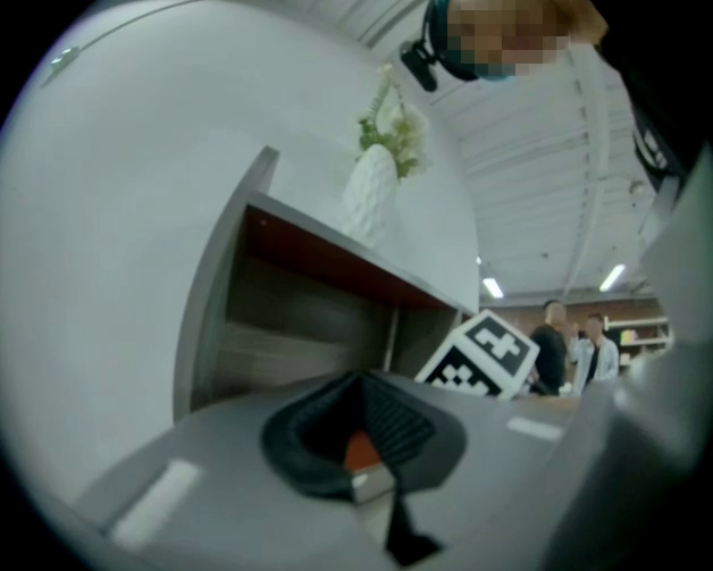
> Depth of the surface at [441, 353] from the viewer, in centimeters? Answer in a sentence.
The surface at [441, 353] appears at a camera distance of 12.4cm.
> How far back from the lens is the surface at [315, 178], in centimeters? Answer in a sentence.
The surface at [315, 178] appears at a camera distance of 26.8cm.
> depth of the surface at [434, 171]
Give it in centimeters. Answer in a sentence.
Looking through the camera, the surface at [434, 171] is about 58.5cm away.
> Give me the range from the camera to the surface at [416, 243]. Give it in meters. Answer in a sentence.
In camera coordinates, the surface at [416, 243] has a depth of 0.429m.
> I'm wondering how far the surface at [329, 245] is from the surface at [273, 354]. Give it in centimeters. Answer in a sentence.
The 3D distance between the surface at [273, 354] and the surface at [329, 245] comes to 17.6cm.
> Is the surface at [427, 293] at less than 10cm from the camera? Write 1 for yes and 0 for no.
0
